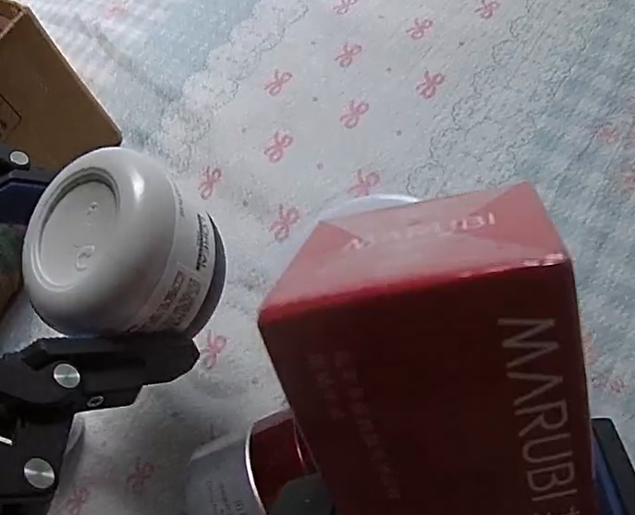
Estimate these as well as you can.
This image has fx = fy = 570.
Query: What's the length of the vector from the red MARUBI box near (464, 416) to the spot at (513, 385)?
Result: 0.8 cm
